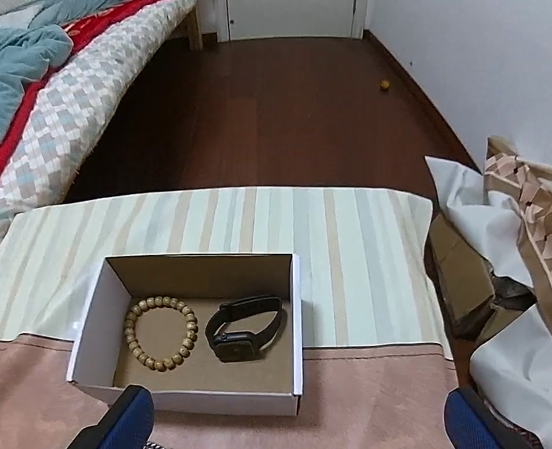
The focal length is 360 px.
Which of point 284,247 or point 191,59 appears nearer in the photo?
point 284,247

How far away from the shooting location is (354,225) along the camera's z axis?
408 mm

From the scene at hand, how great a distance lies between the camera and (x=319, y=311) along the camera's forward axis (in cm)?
33.4

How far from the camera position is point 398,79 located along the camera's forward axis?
5.528 feet

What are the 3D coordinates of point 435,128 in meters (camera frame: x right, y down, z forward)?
(0.655, -0.425, 1.365)

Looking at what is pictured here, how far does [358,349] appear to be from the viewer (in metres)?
0.30

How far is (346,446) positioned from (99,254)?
0.33 metres

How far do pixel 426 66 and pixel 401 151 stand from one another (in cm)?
49.0

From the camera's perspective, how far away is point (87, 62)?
2.569 feet

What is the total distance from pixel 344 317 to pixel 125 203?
31.6 centimetres

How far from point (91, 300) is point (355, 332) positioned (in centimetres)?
24.1

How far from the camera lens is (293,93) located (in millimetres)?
1549

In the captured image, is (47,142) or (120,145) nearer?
(47,142)

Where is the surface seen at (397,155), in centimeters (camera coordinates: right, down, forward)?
(43.2, -26.1, 123.3)

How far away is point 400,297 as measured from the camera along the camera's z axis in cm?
34.1

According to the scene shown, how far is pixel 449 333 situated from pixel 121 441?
84.5cm

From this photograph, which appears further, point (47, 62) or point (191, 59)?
point (191, 59)

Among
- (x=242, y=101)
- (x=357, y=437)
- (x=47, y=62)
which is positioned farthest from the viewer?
(x=242, y=101)

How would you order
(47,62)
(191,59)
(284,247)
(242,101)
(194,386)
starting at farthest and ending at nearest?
1. (191,59)
2. (242,101)
3. (47,62)
4. (284,247)
5. (194,386)

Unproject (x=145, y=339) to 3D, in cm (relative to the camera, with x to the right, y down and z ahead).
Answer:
(-12.8, 10.7, 31.6)

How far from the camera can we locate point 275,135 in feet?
4.30

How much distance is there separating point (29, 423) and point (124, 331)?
0.15 m

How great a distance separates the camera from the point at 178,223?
0.41 metres
